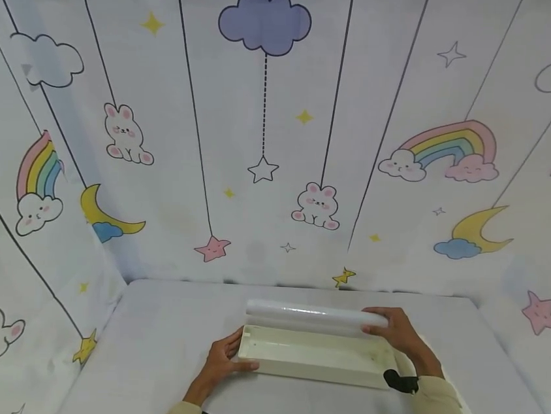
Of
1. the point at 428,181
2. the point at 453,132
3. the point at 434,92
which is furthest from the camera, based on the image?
the point at 428,181

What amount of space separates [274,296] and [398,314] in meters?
0.365

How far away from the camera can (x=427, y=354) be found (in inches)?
22.60

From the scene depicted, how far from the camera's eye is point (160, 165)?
66.4cm

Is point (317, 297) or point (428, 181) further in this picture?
point (317, 297)

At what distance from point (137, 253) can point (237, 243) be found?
0.283m

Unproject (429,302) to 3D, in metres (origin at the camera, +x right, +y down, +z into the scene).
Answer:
(1.001, 0.688, 2.045)

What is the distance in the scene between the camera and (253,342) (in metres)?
0.760

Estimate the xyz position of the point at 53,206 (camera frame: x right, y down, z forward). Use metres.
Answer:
(-0.378, -0.002, 0.505)

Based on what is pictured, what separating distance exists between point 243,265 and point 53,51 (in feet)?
2.212

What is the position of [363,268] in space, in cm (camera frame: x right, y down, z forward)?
(24.5, 19.1, 87.4)

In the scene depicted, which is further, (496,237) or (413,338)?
(496,237)

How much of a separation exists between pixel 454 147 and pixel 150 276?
84.6cm

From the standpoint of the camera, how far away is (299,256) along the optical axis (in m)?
0.859

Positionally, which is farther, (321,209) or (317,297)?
(317,297)

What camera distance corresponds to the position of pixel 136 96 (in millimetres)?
551

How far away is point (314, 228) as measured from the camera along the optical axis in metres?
0.780

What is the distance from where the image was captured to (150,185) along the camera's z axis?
69.8cm

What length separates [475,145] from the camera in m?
0.615

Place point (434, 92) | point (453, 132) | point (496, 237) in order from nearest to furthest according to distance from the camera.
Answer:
point (434, 92) < point (453, 132) < point (496, 237)

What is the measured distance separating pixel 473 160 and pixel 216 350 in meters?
0.701

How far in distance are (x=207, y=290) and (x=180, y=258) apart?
0.494 ft

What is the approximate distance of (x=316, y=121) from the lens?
58.1 centimetres
